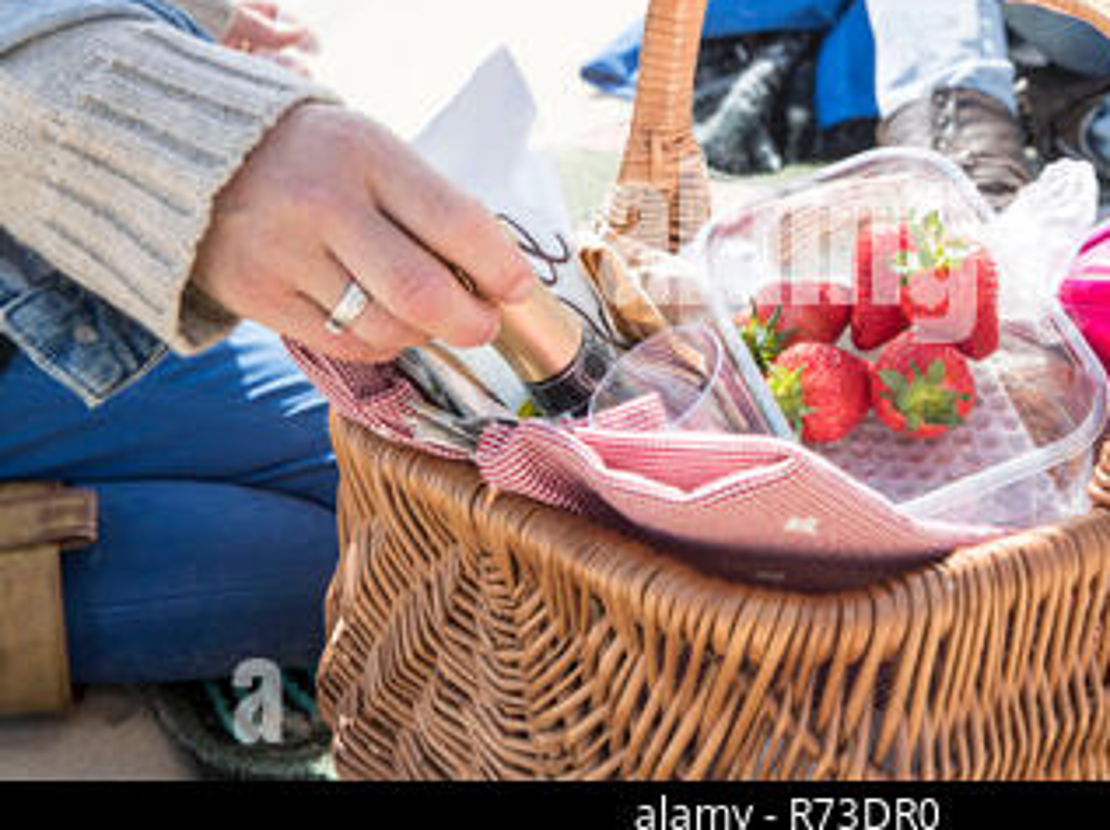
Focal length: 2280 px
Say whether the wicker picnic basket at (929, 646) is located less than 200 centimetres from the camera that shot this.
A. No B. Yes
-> B
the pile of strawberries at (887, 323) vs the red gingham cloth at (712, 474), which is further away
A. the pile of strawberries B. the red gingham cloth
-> A
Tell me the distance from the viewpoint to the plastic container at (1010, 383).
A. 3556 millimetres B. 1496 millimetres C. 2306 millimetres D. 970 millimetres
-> D
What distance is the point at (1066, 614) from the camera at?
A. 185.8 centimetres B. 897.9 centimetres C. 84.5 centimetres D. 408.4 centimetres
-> C
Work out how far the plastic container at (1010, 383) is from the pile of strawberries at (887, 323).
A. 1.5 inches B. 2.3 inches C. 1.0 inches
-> B
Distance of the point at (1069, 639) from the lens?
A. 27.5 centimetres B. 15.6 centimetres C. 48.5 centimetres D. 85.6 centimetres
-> D
